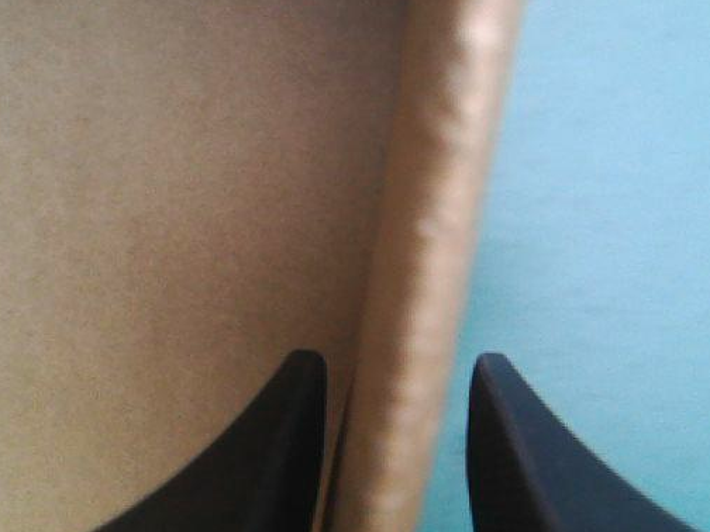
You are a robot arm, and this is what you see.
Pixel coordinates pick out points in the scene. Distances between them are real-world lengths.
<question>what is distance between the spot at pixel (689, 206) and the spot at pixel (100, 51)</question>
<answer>7 inches.</answer>
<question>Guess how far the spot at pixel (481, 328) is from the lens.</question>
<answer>8 inches.</answer>
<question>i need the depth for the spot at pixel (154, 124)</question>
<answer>8 inches.</answer>
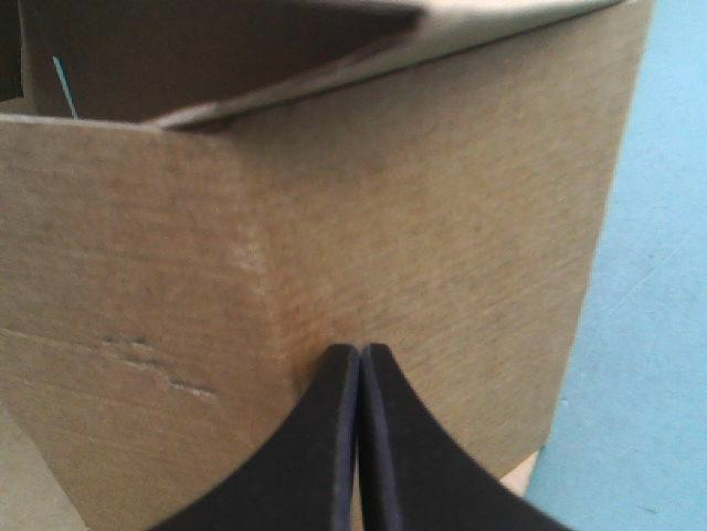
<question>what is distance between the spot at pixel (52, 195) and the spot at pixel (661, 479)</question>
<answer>9 inches.</answer>
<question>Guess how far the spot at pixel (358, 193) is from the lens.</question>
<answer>4 inches.</answer>
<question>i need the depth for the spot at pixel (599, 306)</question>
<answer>10 inches.</answer>
